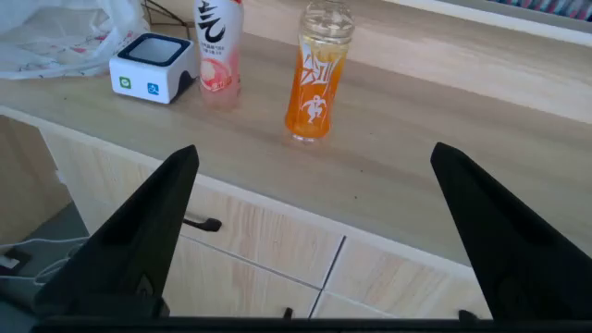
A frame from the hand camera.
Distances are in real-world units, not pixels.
distance from the spot at pixel (457, 314) to the spot at pixel (380, 269) is roughly 12.2 centimetres
From the camera's viewpoint, the farther of the spot at pixel (23, 270) and the spot at pixel (380, 269) is the spot at pixel (23, 270).
The distance of the spot at pixel (23, 270) from the spot at pixel (31, 74) is about 114.9 centimetres.
